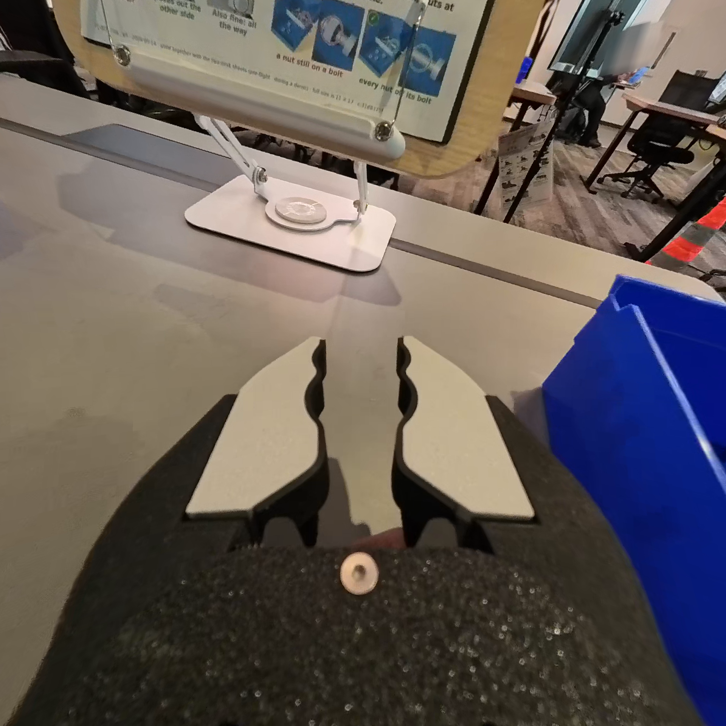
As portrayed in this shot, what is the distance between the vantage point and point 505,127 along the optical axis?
4.504 metres

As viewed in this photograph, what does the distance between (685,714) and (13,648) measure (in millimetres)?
209

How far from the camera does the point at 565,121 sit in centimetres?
455.9

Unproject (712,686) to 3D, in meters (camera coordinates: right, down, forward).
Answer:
(0.105, 0.097, 0.092)

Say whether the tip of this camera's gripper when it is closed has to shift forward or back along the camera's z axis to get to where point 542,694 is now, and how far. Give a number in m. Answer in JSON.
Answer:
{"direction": "back", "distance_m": 0.105}

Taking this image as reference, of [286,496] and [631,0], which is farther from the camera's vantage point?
[631,0]

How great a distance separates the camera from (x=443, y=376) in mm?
101

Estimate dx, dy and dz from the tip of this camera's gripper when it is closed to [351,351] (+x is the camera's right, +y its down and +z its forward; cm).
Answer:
(-0.9, 0.0, 11.2)

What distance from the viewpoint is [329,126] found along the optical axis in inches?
8.37

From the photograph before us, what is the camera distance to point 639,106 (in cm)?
283.7

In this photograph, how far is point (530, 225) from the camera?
2.404m

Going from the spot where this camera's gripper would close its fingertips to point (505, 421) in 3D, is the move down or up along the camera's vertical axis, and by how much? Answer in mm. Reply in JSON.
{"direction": "down", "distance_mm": 26}

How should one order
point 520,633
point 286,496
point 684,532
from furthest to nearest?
point 684,532
point 286,496
point 520,633

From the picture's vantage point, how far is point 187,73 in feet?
0.686

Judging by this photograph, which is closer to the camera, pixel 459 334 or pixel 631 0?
pixel 459 334

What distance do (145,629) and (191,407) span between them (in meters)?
0.176

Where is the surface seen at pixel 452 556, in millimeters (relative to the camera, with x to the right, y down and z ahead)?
(15, 33, 52)

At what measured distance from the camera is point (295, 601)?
0.046 m

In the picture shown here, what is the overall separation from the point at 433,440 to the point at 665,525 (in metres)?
0.117

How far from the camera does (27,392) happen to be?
18.7 cm

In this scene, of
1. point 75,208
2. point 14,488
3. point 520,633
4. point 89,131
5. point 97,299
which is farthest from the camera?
point 89,131

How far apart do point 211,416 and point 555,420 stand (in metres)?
0.235

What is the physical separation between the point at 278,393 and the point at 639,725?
8.8 centimetres

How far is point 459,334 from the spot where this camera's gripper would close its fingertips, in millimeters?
177

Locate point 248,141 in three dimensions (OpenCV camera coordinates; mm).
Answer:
(-927, -1804, 2478)

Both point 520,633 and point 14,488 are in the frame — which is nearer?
point 520,633

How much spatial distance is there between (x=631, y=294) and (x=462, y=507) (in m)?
0.220
